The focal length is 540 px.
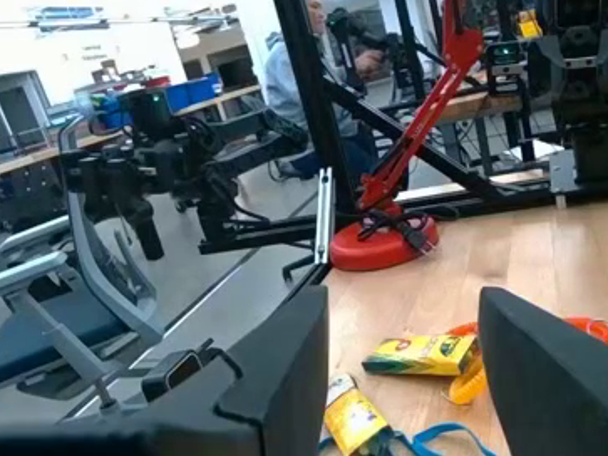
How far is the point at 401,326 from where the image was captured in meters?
0.53

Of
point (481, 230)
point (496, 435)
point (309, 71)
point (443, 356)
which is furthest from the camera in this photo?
point (309, 71)

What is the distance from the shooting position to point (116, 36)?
449.3 cm

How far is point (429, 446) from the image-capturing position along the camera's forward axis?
0.36m

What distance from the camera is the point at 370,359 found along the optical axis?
46.0cm

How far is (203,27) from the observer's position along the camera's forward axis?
4.62m

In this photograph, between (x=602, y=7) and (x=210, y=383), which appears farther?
(x=602, y=7)

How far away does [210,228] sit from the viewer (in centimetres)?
94.5

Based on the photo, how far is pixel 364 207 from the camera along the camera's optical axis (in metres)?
0.74

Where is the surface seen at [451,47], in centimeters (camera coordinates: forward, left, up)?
(66.2, -18.4, 22.5)

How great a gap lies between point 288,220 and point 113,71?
409.4 centimetres

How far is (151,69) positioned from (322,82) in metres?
4.17

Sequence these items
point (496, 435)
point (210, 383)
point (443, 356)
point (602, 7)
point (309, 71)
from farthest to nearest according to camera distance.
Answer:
point (309, 71) > point (602, 7) > point (443, 356) > point (496, 435) > point (210, 383)

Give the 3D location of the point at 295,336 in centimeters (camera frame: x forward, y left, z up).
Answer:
(8.1, 0.1, -1.6)

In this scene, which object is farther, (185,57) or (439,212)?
(185,57)

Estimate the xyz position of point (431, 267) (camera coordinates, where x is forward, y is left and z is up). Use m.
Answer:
(0.633, -0.151, -0.046)

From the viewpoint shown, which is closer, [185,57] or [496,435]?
[496,435]

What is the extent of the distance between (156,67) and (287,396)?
486.7cm

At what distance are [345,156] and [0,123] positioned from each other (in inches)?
162.68

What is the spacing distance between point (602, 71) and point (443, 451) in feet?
1.23

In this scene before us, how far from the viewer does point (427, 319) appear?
0.52m

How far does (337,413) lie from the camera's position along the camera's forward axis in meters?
0.39

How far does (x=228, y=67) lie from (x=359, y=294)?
171.99 inches
